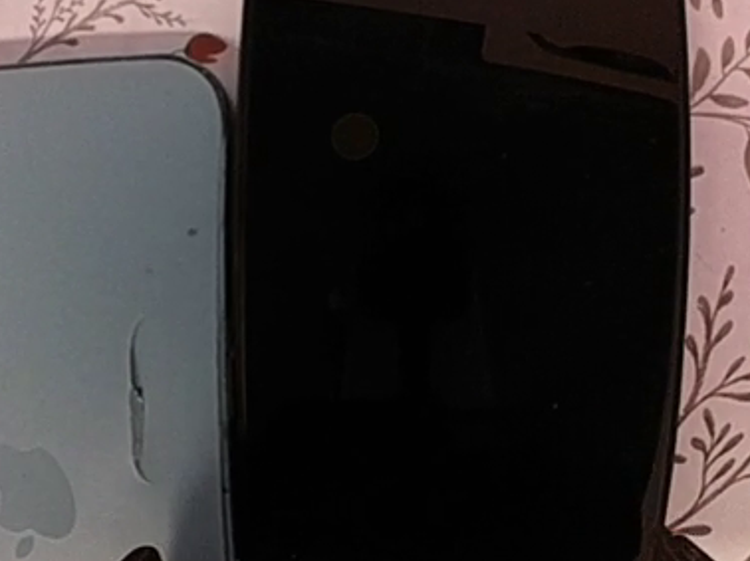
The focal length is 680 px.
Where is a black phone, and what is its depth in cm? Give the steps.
Location: (463, 161)
Endpoints: (232, 276), (683, 279)
Apparent size = √((683 − 232)² + (279 − 276)²) = 451 px
Actual size ≈ 7.0 cm
Distance from the camera = focal length × actual size / apparent size = 680 × 7.0 / 451 = 10.6 cm
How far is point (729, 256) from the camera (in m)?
0.110
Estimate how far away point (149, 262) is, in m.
0.100
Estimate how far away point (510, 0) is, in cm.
10.1
